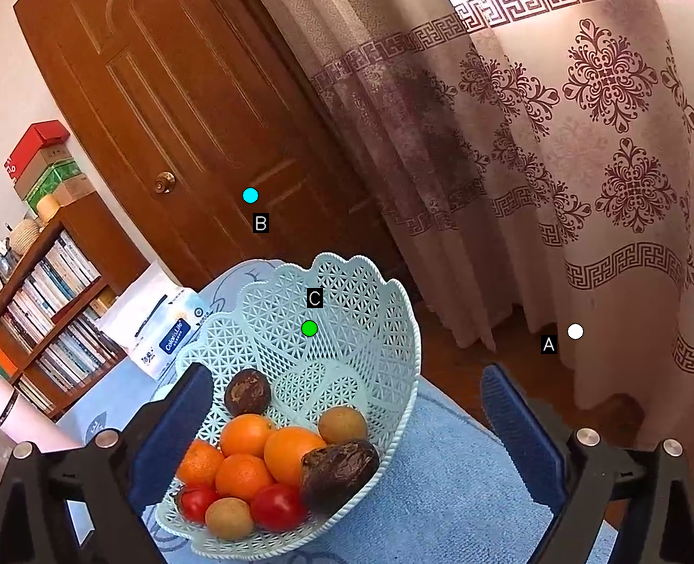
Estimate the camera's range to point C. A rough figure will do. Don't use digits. eleven inches
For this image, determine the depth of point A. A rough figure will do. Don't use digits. twenty inches
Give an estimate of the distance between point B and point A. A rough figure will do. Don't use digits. forty inches
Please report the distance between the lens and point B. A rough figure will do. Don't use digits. forty-three inches
